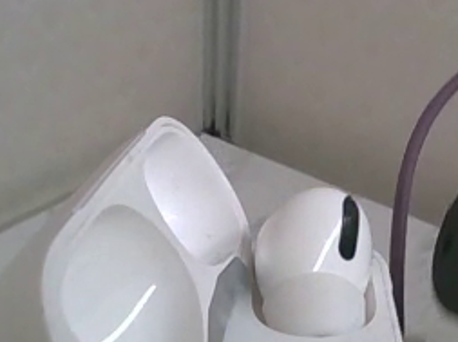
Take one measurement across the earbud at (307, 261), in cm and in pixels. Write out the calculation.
Actual size ≈ 1.4 cm
Edges: (254, 261), (370, 261)
Size in the image = 370 - 254 = 116 px
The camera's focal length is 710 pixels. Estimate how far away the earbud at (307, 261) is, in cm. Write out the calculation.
Depth = focal length * actual size / size in the image = 710 * 1.4 / 116 = 8.6 cm
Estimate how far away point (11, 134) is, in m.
0.720
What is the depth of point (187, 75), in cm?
92.1
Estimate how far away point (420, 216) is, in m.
0.872
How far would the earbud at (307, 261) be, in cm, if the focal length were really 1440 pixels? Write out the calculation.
Depth = focal length * actual size / size in the image = 1440 * 1.4 / 116 = 17.4 cm
